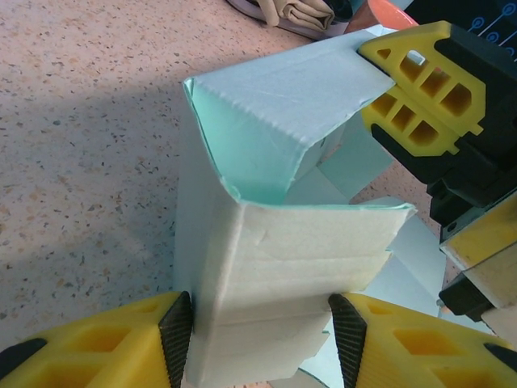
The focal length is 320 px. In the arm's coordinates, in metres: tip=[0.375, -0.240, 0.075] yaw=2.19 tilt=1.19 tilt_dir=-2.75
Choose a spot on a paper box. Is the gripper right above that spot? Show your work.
Paper box: pixel (271, 240)
Spot straight below the gripper: (262, 309)
Offset right in the image ≈ -0.016 m, ignoring height (the point only appears right of the landing spot because of the viewpoint)
Offset up in the image ≈ 0.004 m
Image right, in the arm's axes = (cos(yaw), sin(yaw)) = (cos(2.19), sin(2.19)) = (-0.580, 0.814)
Image up, in the arm's axes = (-sin(yaw), cos(yaw)) = (-0.814, -0.580)
Move = offset right · image right + offset up · image up = -0.016 · (-0.580, 0.814) + 0.004 · (-0.814, -0.580) = (0.006, -0.015) m
New position = tip + move = (0.375, -0.240) + (0.006, -0.015) = (0.381, -0.255) m
Length of the move = √(0.006² + (-0.015)²) = 0.016 m
Lined up (within 0.02 m)? 0.016 < 0.02, so yes
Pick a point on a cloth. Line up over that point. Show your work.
Cloth: pixel (311, 14)
Spot straight below the gripper: (262, 309)
Offset right in the image ≈ 0.067 m
Offset up in the image ≈ 0.323 m
Image right, in the arm's axes = (cos(yaw), sin(yaw)) = (cos(2.19), sin(2.19)) = (-0.580, 0.814)
Image up, in the arm's axes = (-sin(yaw), cos(yaw)) = (-0.814, -0.580)
Move = offset right · image right + offset up · image up = 0.067 · (-0.580, 0.814) + 0.323 · (-0.814, -0.580) = (-0.302, -0.133) m
New position = tip + move = (0.375, -0.240) + (-0.302, -0.133) = (0.073, -0.373) m
Length of the move = √((-0.302)² + (-0.133)²) = 0.330 m
Lined up before the move (within 0.02 m)? 0.330 ≥ 0.02, so no
